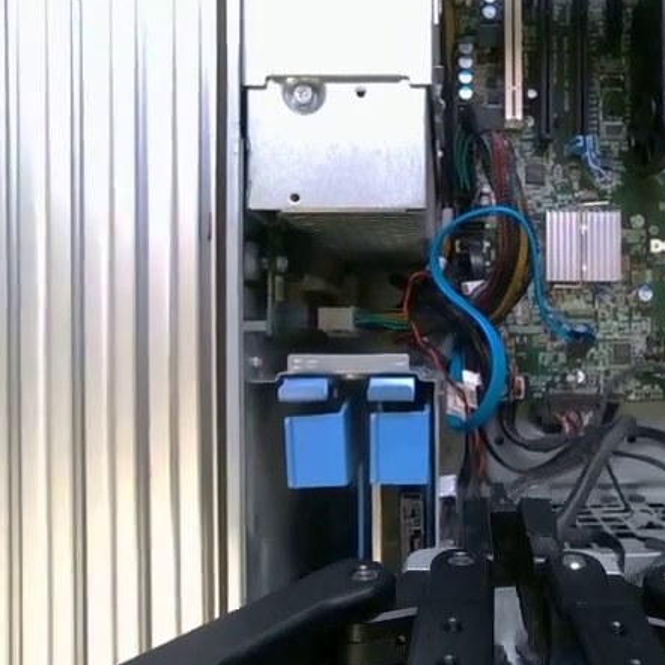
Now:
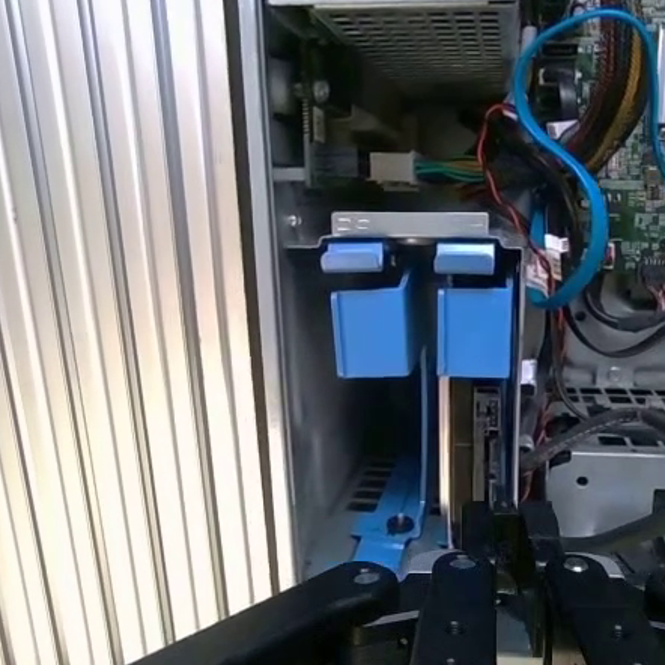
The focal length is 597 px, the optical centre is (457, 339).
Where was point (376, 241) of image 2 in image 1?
[322, 377]
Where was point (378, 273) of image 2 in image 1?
[323, 402]
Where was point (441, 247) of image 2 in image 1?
[373, 380]
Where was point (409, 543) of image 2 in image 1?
hidden
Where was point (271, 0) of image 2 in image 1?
[250, 206]
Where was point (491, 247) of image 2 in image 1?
[411, 380]
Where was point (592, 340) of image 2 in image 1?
[506, 460]
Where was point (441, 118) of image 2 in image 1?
[377, 277]
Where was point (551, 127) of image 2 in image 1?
[465, 285]
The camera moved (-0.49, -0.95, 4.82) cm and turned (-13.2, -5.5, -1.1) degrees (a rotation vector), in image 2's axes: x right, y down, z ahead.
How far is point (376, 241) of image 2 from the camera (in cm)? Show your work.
In image 1: (322, 377)
Lens distortion: small
Corrected for the turn = (322, 377) rotated by (13.2, 5.5, 1.1) degrees = (381, 237)
Shift in x = 381 - 376 = 5 px, too small to triangulate
Estimated depth: about 16.8 cm
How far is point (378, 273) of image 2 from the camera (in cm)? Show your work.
In image 1: (323, 402)
Lens distortion: small
Corrected for the turn = (323, 402) rotated by (13.2, 5.5, 1.1) degrees = (382, 262)
Shift in y = 262 - 273 = -11 px
Pixels from centre = 262 - 339 = -77 px
Depth = (focal length * move down - pixels from centre * move ahead) / shift = (597 * (-0.95) - (-77) * 4.82) / (-11) = (-567.15 - (-371.14)) / (-11) = -196.01 / (-11) = 17.8 cm
